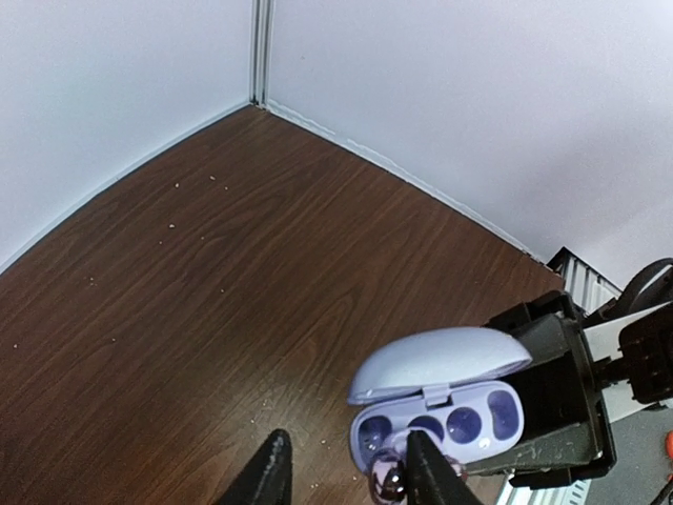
Would the lid mostly fit inside a crop of the image's left half? No
If a hook dragged the lid horizontally until it lined up with the picture's centre, would it move right or left? Left
